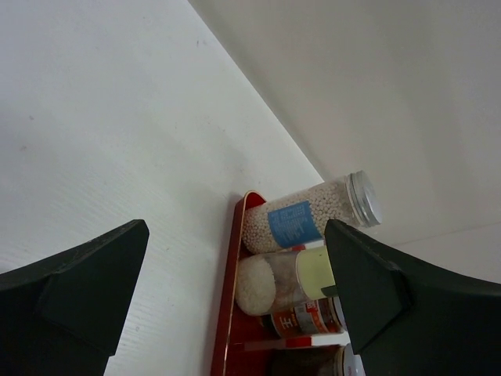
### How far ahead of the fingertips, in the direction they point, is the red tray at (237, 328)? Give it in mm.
7 mm

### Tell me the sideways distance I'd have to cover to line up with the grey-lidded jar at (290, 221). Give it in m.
0.053 m right

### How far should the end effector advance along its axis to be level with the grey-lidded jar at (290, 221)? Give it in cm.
9.9 cm

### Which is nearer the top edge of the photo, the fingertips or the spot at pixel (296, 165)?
the spot at pixel (296, 165)

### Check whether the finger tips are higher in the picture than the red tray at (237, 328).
yes

